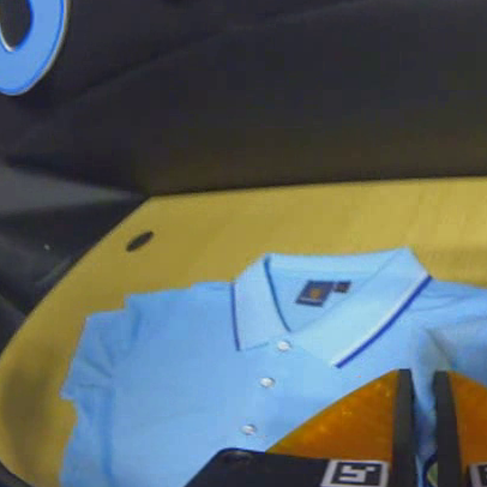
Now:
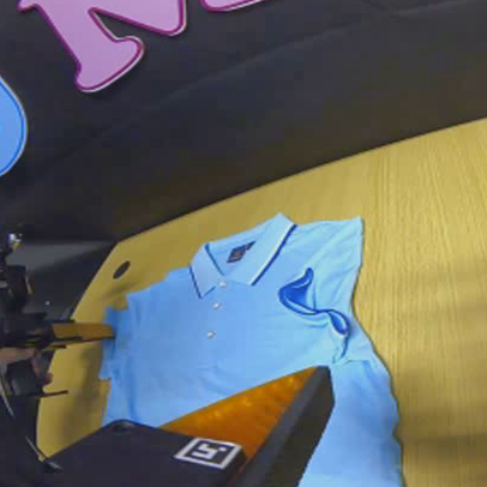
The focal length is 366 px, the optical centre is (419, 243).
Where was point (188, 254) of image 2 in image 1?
[236, 262]
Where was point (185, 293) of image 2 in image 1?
[215, 331]
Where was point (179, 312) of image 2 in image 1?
[191, 361]
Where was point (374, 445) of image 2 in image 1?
out of view
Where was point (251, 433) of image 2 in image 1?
on the gripper
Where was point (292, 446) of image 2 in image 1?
on the gripper
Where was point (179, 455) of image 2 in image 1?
on the gripper
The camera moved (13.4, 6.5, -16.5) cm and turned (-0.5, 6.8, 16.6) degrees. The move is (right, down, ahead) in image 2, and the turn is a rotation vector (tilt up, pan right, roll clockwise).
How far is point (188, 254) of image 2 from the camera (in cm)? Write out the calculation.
In image 1: (236, 262)
Lens distortion: too large to triangulate
Depth by eye ≈ 49.3 cm
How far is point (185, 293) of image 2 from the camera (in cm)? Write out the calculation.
In image 1: (215, 331)
Lens distortion: too large to triangulate
Depth by eye ≈ 41.7 cm
